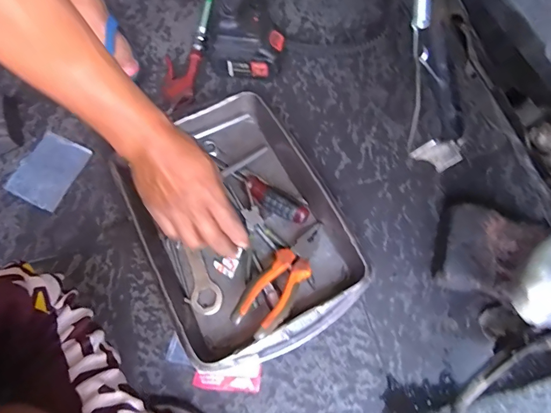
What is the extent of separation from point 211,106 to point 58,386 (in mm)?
437

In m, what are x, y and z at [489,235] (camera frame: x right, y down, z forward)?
(0.275, 0.037, 0.523)

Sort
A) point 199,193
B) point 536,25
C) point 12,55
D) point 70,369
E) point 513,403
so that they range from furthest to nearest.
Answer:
point 513,403
point 199,193
point 12,55
point 70,369
point 536,25

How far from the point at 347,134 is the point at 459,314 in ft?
0.98

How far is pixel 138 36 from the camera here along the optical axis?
73.0cm

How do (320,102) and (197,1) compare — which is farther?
(197,1)

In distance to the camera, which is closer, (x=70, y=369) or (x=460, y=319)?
(x=70, y=369)

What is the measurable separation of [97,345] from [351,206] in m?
0.38

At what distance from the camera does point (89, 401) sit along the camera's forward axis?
27.0 centimetres

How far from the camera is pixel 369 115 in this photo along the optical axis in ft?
2.11

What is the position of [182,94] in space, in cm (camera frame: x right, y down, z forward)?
(-14.8, -17.9, 65.0)

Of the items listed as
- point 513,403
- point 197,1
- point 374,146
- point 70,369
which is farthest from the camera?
point 197,1

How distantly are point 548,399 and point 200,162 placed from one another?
48.0 cm

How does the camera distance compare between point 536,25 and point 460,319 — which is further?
point 460,319

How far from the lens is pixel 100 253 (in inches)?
22.32

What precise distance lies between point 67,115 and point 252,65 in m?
0.31

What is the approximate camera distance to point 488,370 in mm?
441

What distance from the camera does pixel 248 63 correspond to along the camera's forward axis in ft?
2.12

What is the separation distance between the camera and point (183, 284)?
53.9 cm

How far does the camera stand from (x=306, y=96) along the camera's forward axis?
665mm

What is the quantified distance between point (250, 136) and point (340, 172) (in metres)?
0.15

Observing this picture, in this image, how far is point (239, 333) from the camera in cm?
51.5

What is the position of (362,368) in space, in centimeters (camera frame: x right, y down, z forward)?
(10.7, 19.8, 49.5)
